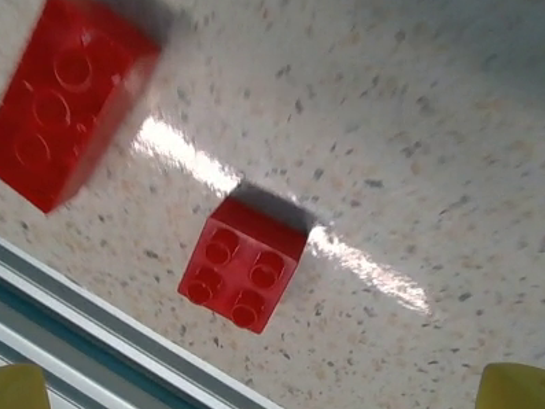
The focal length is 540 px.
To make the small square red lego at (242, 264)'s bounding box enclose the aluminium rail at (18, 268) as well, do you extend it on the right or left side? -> Left
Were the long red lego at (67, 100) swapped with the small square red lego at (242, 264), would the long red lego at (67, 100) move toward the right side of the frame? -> Yes
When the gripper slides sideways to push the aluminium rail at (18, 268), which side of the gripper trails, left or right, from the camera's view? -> Right
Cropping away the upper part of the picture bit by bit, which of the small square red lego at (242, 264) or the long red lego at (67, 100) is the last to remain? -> The small square red lego
